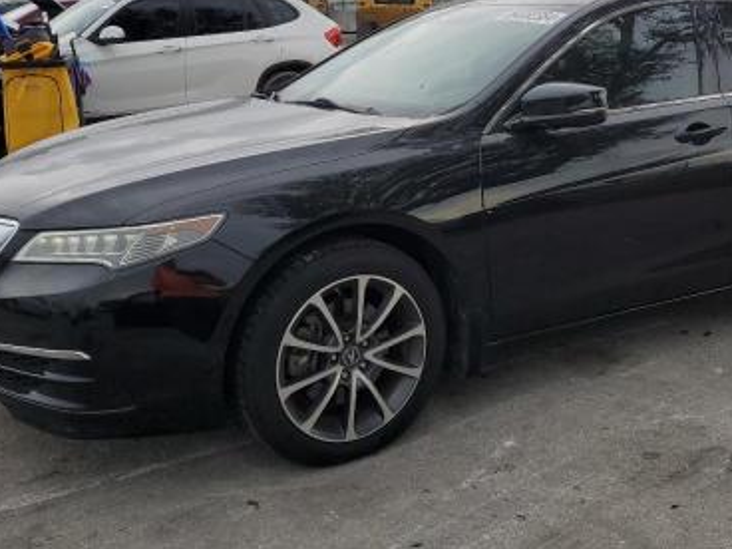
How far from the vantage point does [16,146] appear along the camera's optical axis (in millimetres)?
8529

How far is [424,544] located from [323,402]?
62 cm

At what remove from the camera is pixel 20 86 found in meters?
8.47

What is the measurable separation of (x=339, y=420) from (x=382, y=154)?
0.91 meters

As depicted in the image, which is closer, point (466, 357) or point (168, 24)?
point (466, 357)

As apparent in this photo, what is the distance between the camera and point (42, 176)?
368cm

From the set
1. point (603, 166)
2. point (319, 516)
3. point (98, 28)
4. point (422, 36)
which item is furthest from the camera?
point (98, 28)

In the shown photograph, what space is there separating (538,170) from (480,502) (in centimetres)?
122

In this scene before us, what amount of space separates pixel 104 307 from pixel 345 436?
2.95 ft

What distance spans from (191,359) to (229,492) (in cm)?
49

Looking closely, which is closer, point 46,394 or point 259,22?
point 46,394

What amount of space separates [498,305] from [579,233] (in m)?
0.43

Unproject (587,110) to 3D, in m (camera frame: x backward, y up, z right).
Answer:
(-3.71, 0.60, 0.81)

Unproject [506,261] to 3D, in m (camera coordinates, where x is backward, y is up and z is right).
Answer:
(-3.70, 0.05, 0.51)

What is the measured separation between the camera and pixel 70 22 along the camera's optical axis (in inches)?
411

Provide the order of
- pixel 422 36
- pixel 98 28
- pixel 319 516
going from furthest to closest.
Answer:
1. pixel 98 28
2. pixel 422 36
3. pixel 319 516

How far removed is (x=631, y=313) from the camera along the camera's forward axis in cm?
408

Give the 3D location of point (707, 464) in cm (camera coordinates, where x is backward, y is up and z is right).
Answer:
(-339, -63, 113)

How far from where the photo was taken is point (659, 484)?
10.8ft

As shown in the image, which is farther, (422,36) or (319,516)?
(422,36)

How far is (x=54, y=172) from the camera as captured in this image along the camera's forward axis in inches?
145

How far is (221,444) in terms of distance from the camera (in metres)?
3.80

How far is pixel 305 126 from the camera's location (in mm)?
3839
